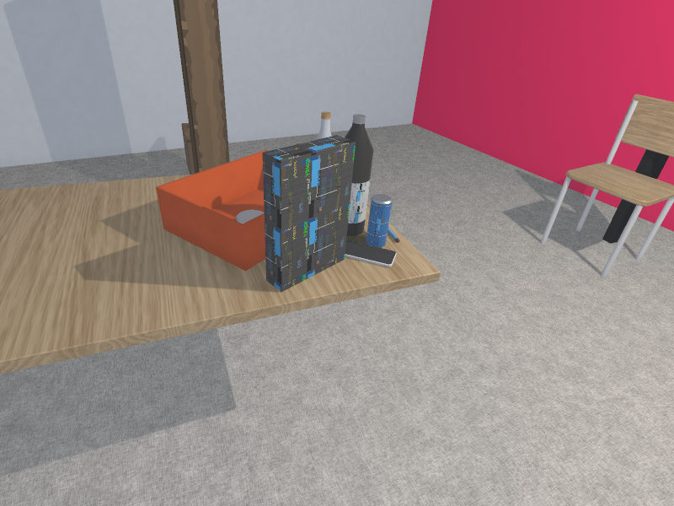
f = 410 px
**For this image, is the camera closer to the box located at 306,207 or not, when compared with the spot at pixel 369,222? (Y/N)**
Y

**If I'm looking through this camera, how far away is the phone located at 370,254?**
About 1023 mm

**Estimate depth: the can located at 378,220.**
About 1018 mm

